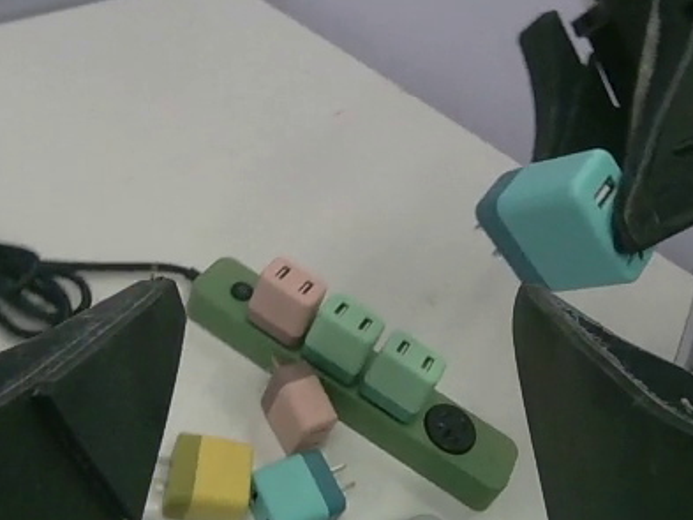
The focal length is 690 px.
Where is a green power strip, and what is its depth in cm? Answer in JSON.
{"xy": [475, 475], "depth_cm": 43.3}
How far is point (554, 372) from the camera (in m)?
0.11
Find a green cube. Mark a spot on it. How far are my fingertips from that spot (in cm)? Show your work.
Where the fingertips would meet: pixel (346, 291), depth ≈ 15.0 cm
Green cube: pixel (346, 332), depth ≈ 42.5 cm
Ahead = object depth − fingertip depth = 42.5 − 15.0 = 27.5 cm
Right of the fingertips ≈ -0.8 cm
Down from the fingertips ≈ 5.5 cm
Total distance = √(ahead² + right² + down²) = √(27.5² + (-0.8)² + 5.5²) = 28.1 cm
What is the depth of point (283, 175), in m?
0.64
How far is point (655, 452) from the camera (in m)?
0.07
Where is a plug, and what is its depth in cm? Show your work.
Position in the image: (404, 372)
Opposite edges: (381, 407), (424, 345)
Span in the image = √((424 − 381)² + (407 − 345)²) = 75 px
True span ≈ 5.0 cm
Depth = focal length × true span / span in the image = 690 × 5.0 / 75 = 46.0 cm
